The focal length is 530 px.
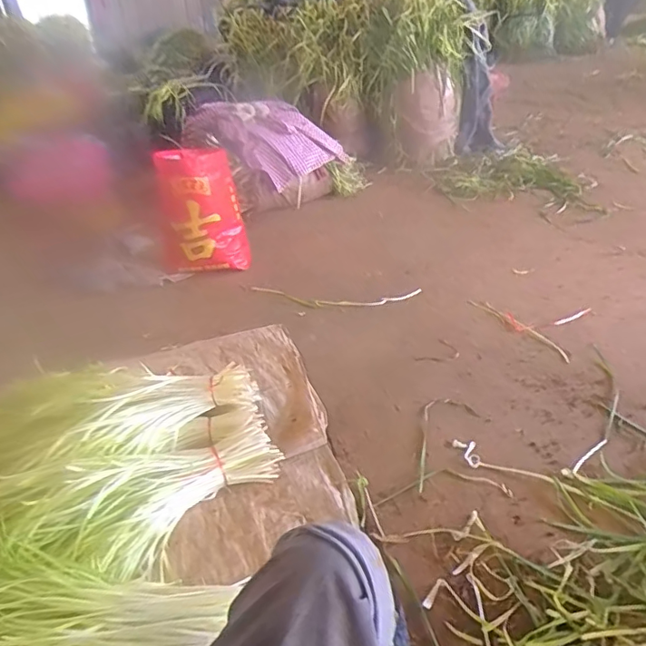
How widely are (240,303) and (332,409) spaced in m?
0.57

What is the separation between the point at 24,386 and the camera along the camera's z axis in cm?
115.9

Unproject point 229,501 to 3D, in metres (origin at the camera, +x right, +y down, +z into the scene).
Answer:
(-0.180, 0.342, 1.016)

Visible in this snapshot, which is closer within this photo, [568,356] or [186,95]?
[568,356]

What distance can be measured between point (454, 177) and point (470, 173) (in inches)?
3.88

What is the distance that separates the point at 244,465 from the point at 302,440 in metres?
0.15

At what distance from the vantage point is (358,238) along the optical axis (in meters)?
1.91

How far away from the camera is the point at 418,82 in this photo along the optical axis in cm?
234.4

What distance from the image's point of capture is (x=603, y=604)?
0.79 meters

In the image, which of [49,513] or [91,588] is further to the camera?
[49,513]

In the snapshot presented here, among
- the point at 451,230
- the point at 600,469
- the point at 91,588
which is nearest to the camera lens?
the point at 91,588

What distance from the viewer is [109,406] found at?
1.06 metres

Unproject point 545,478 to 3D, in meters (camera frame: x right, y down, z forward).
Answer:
(0.426, 0.298, 1.013)

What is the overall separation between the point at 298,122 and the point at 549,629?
189.3 cm

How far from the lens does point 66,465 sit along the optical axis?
0.95 meters

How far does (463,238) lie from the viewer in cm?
192.7

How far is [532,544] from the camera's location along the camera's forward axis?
0.90m

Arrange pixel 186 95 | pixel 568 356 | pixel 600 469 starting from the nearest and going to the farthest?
pixel 600 469, pixel 568 356, pixel 186 95

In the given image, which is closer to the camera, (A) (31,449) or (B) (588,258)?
(A) (31,449)

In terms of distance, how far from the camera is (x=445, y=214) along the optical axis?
205.8cm

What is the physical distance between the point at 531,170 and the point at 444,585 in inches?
76.07

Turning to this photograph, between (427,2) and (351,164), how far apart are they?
696 millimetres

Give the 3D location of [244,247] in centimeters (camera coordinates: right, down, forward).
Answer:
(-25.8, -24.9, 173.9)
